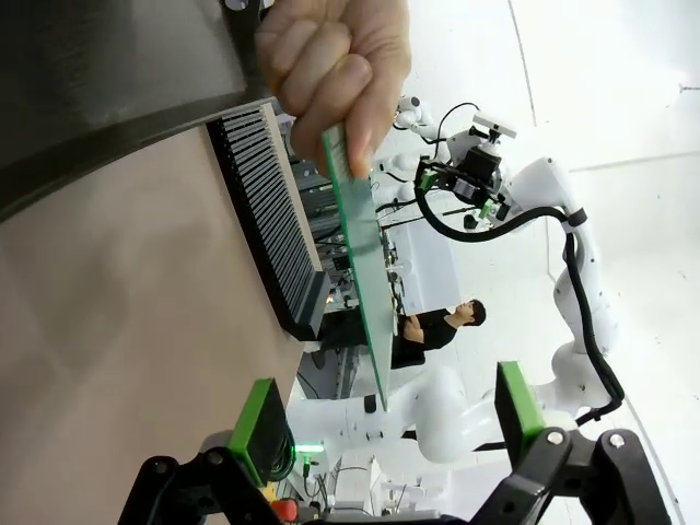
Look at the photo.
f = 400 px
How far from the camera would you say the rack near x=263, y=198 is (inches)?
~22.5 in

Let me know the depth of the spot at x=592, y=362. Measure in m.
~0.643 m

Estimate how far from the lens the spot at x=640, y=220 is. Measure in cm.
~400.6 cm

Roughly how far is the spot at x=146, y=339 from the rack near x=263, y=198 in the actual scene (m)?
~0.317 m

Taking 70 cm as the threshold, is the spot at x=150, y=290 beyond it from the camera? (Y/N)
N

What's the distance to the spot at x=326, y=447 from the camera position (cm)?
~79.0 cm

